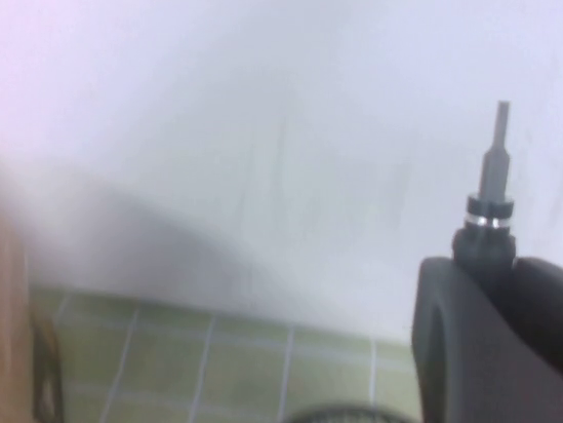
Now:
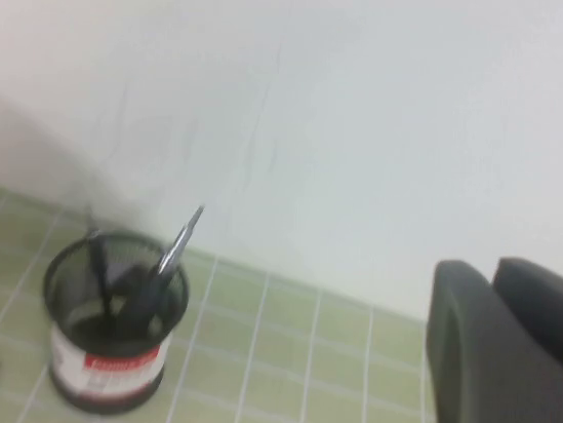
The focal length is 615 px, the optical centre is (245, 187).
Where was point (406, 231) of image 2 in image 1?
out of view
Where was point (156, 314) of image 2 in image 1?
out of view
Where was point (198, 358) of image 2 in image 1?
out of view
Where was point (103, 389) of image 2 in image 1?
out of view
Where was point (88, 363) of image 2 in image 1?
out of view
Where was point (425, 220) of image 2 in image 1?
out of view
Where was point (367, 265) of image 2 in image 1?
out of view
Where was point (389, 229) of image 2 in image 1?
out of view
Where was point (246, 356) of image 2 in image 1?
out of view
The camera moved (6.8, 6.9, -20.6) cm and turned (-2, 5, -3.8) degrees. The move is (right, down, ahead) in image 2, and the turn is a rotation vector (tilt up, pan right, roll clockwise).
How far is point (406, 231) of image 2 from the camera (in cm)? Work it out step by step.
Match in image 1: out of view, so can't triangulate
Depth by eye ≈ 53.2 cm
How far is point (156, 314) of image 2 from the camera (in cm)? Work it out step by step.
Match in image 1: out of view, so can't triangulate
Depth by eye ≈ 42.6 cm
